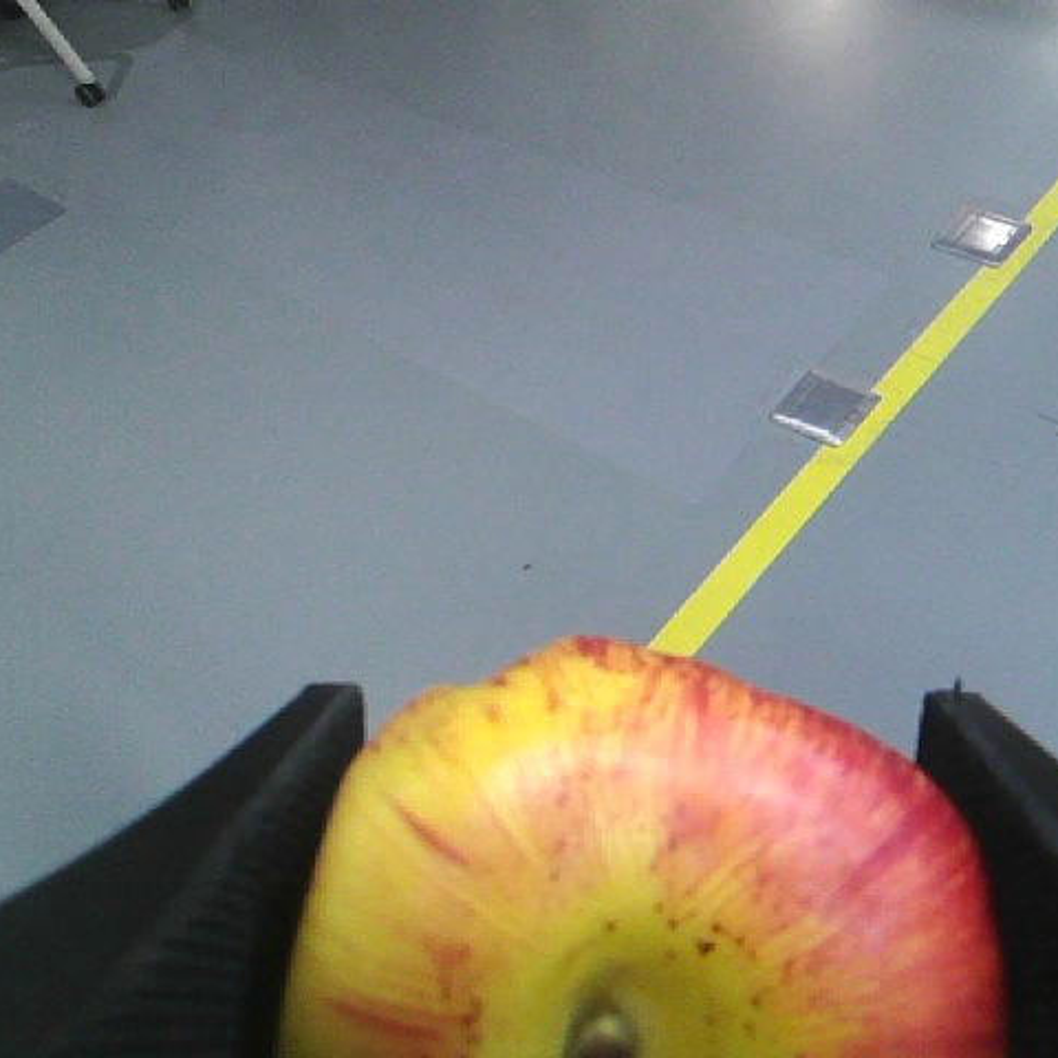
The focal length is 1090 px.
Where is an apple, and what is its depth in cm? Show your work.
Location: (613, 849)
Endpoints: (322, 847), (975, 847)
Apparent span = 975 - 322 = 653 px
True span ~ 5.1 cm
Depth = focal length * true span / apparent span = 1090 * 5.1 / 653 = 8.5 cm
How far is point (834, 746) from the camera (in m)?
0.099
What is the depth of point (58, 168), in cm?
232.8
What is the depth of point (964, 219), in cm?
178.0
